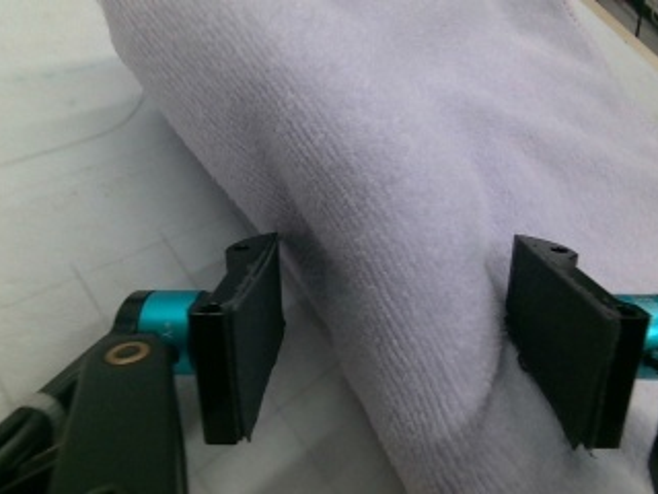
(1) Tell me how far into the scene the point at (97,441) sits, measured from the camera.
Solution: 5.1 cm.
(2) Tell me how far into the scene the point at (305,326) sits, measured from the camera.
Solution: 10.9 cm.
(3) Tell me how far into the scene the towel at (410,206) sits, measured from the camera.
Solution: 8.4 cm.
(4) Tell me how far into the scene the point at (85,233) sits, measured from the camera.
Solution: 10.4 cm.
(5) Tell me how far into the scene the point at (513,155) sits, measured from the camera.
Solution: 15.3 cm.
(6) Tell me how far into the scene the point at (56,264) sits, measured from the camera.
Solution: 9.8 cm.
